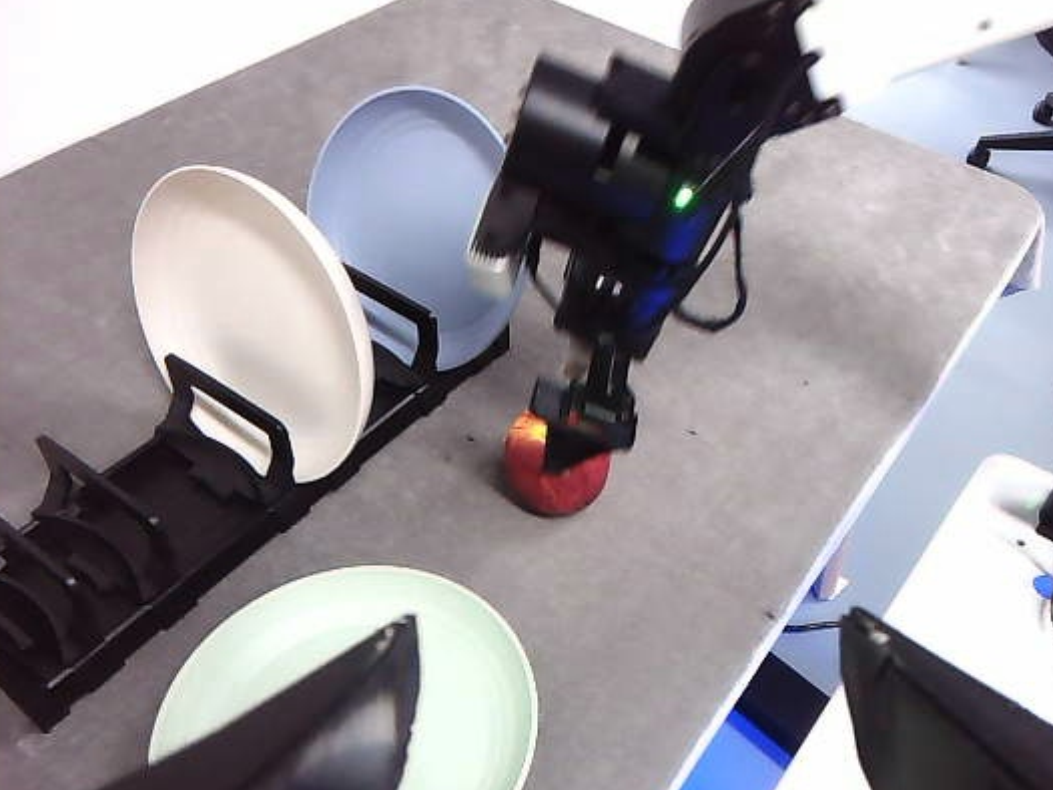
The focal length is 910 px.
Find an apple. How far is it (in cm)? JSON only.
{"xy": [552, 496], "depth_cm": 59.5}
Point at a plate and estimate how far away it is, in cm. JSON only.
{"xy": [245, 295], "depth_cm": 58.6}
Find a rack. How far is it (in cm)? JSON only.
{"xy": [121, 546], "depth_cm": 55.1}
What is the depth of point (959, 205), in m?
0.905
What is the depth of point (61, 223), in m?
0.785
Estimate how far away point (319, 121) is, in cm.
90.9
